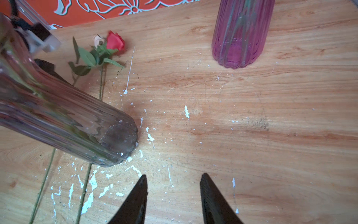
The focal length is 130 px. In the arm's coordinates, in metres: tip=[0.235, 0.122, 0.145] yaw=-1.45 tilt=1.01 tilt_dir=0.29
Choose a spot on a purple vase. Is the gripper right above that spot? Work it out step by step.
Purple vase: at (239, 38)
Where the gripper would land: (193, 182)
Offset right in the picture ≈ 0.111 m
Offset up in the picture ≈ 0.217 m
Picture right, in the arm's axes = (cos(yaw), sin(yaw)) = (cos(-1.45), sin(-1.45)) = (0.121, -0.993)
Picture up, in the arm's axes = (-sin(yaw), cos(yaw)) = (0.993, 0.121)
Move = offset right × picture right + offset up × picture up = 0.111 × (0.121, -0.993) + 0.217 × (0.993, 0.121) = (0.229, -0.084) m
Target = tip + move = (0.235, 0.122) + (0.229, -0.084) = (0.464, 0.038) m
Length of the move = √(0.229² + (-0.084)²) = 0.244 m
Lined up (within 0.02 m)? 0.244 ≥ 0.02, so no
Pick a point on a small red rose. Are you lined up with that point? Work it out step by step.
Small red rose: at (115, 41)
Where the gripper would land: (193, 182)
Offset right in the picture ≈ -0.199 m
Offset up in the picture ≈ 0.344 m
Picture right, in the arm's axes = (cos(yaw), sin(yaw)) = (cos(-1.45), sin(-1.45)) = (0.121, -0.993)
Picture up, in the arm's axes = (-sin(yaw), cos(yaw)) = (0.993, 0.121)
Move = offset right × picture right + offset up × picture up = -0.199 × (0.121, -0.993) + 0.344 × (0.993, 0.121) = (0.318, 0.239) m
Target = tip + move = (0.235, 0.122) + (0.318, 0.239) = (0.553, 0.361) m
Length of the move = √(0.318² + 0.239²) = 0.398 m
Lined up (within 0.02 m)? 0.398 ≥ 0.02, so no
